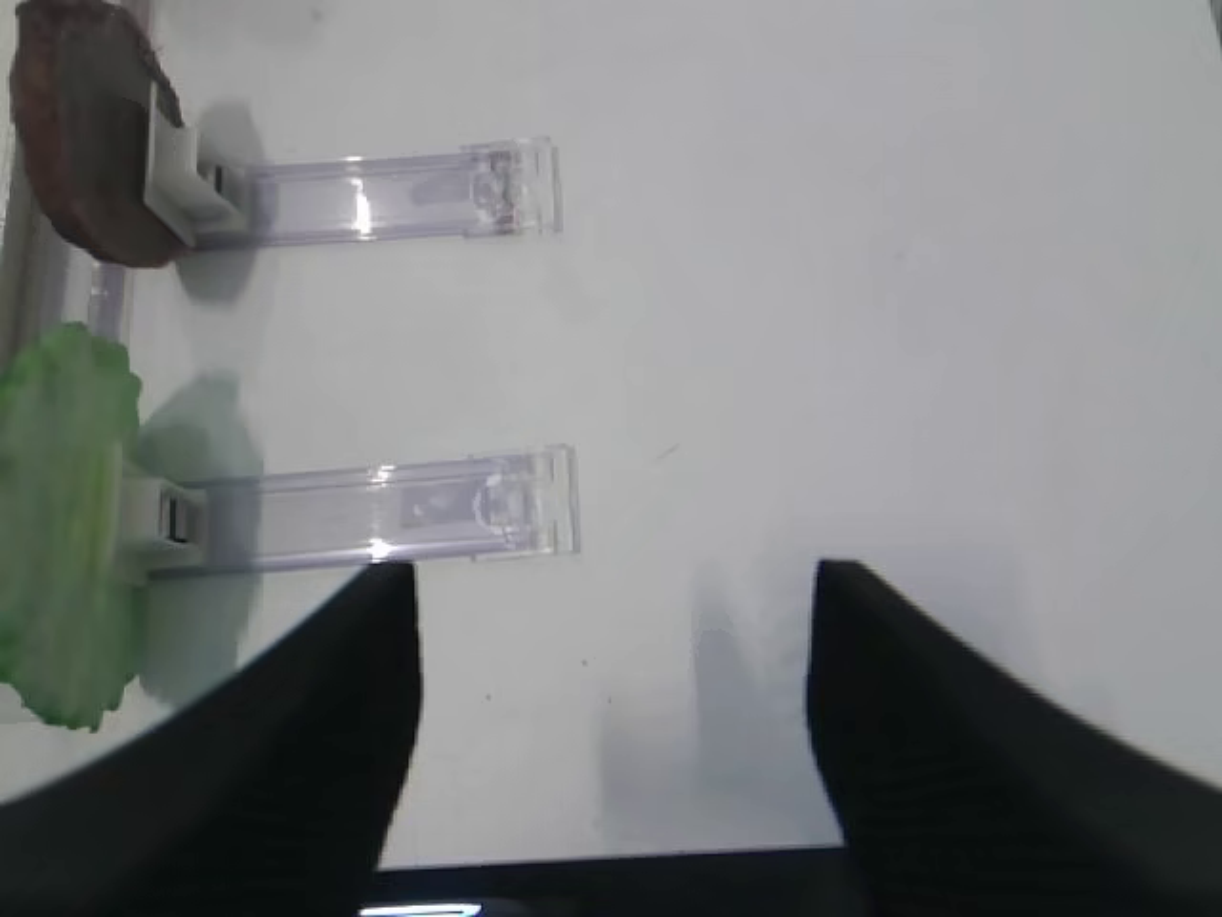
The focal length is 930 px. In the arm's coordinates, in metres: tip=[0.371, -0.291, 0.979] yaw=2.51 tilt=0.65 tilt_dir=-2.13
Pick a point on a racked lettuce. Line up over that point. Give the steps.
Racked lettuce: pixel (62, 518)
Where the gripper would land: (637, 662)
Offset right in the image ~ -0.161 m
Offset up in the image ~ 0.037 m
Image right, in the arm's axes = (cos(yaw), sin(yaw)) = (cos(2.51), sin(2.51)) = (-0.807, 0.590)
Image up, in the arm's axes = (-sin(yaw), cos(yaw)) = (-0.590, -0.807)
Move = offset right * image right + offset up * image up = -0.161 * (-0.807, 0.590) + 0.037 * (-0.590, -0.807) = (0.108, -0.125) m
New position = tip + move = (0.371, -0.291) + (0.108, -0.125) = (0.479, -0.416) m
Distance to move = sqrt(0.108**2 + (-0.125)**2) = 0.165 m
Lined up before the move (within 0.02 m)? 0.165 >= 0.02, so no
